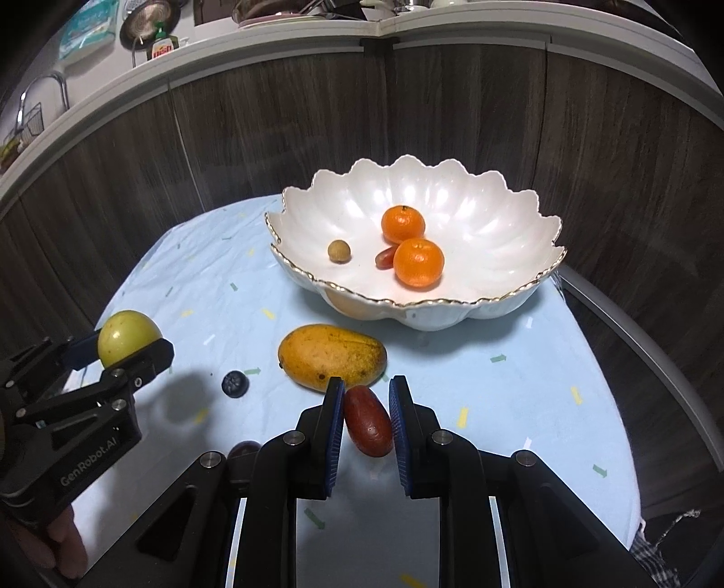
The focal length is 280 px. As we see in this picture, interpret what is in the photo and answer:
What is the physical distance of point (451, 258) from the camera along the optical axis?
0.279 meters

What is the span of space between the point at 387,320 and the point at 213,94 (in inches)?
19.88

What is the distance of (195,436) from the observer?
166 mm

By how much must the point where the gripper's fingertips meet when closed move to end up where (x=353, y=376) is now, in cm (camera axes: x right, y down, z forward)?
(-0.9, 0.6, 4.7)

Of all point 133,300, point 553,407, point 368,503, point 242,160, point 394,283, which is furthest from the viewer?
point 242,160

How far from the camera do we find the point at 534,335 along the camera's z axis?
20.5 cm

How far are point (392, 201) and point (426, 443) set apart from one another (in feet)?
1.076

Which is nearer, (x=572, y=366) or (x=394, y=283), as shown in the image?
(x=572, y=366)

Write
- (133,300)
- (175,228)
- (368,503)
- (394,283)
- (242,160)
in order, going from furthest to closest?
(242,160) → (175,228) → (133,300) → (394,283) → (368,503)

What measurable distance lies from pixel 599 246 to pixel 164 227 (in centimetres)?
75.1

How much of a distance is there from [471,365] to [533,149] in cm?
33.3

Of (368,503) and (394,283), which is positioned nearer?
(368,503)

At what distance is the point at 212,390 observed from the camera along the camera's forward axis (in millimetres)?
195

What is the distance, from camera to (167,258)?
1.089 feet

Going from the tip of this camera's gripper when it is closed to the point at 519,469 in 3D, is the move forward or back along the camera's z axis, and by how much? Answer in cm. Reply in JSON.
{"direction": "back", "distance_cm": 7.0}

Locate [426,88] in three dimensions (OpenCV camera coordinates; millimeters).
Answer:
(114, -421, 393)

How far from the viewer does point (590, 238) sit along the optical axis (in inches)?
11.19

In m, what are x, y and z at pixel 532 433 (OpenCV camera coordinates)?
(0.112, 0.082, 0.151)

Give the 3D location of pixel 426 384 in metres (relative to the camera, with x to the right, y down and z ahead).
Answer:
(0.042, 0.051, 0.190)

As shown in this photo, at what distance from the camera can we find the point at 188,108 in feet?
1.058

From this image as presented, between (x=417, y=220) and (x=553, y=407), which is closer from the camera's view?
(x=553, y=407)

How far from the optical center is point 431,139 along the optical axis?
46.3 centimetres

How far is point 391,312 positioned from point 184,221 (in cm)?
51.3

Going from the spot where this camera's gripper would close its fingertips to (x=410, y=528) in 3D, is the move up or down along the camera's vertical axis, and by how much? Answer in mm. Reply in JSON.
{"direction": "down", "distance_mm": 87}

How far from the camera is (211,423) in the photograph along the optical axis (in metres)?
0.175

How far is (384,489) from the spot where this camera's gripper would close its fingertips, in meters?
0.071

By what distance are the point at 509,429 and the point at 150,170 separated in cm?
63.4
